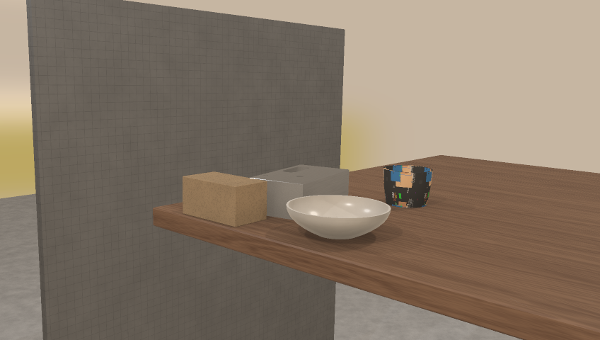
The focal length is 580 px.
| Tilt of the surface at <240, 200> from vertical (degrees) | 0 |
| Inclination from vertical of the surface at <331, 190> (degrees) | 0 |
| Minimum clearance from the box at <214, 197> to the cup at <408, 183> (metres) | 0.222 |
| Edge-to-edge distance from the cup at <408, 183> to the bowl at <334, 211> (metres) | 0.129 |
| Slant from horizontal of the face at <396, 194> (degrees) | 82 |
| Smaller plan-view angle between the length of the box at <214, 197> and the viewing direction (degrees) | 51 |
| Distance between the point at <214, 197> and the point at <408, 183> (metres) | 0.316 |
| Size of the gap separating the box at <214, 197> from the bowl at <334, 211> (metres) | 0.050 |
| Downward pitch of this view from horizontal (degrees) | 9 |
